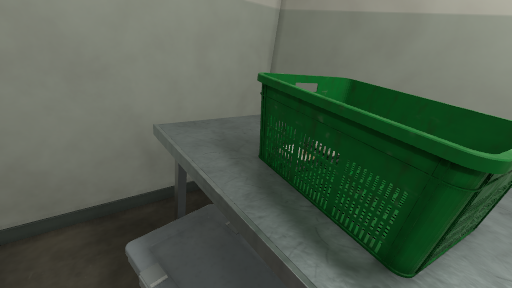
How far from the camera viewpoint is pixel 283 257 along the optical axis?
0.44 m

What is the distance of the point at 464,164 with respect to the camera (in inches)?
12.25

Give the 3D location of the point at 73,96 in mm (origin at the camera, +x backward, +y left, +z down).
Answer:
(-1199, 896, -233)

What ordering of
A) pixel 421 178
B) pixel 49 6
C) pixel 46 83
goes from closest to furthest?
pixel 421 178
pixel 49 6
pixel 46 83

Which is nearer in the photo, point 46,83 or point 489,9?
point 489,9

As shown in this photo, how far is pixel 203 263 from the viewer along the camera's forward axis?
2.792 ft

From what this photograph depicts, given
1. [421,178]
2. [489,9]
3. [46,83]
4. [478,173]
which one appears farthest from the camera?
[46,83]

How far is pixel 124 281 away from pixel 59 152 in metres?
0.73

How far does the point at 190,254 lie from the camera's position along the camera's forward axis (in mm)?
877

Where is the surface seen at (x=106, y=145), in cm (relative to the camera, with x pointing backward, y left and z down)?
(-138.3, 84.6, 0.8)

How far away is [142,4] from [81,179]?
39.35 inches

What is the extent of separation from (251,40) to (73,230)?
1.61 metres

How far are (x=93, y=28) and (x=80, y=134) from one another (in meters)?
0.54

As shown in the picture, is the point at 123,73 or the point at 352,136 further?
the point at 123,73

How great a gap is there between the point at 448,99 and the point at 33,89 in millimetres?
1838

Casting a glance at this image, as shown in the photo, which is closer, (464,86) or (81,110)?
(464,86)

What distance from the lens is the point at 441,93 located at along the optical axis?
107.8 centimetres

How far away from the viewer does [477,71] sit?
0.98 m

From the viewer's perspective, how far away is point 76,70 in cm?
116.6

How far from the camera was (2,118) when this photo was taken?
1.07m

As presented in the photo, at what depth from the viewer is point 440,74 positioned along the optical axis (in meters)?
1.07

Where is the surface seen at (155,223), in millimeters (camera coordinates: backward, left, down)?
(-1535, 631, 499)

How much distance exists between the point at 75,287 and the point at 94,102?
34.74 inches
